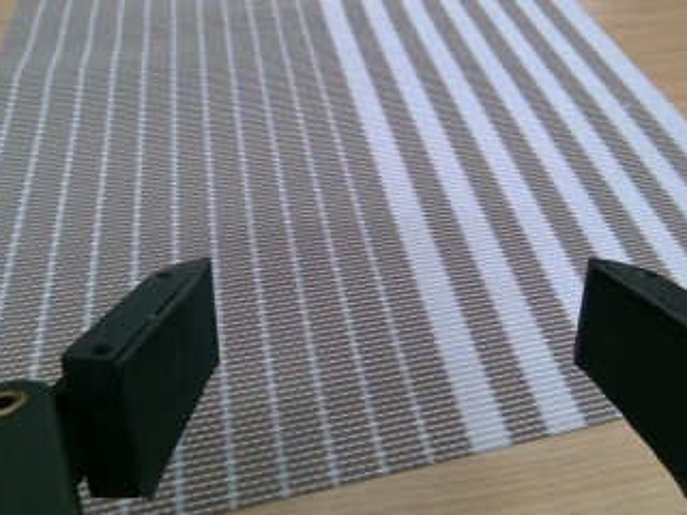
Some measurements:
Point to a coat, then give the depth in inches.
no coat visible

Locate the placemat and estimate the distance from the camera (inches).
(331, 215), 6.6 in

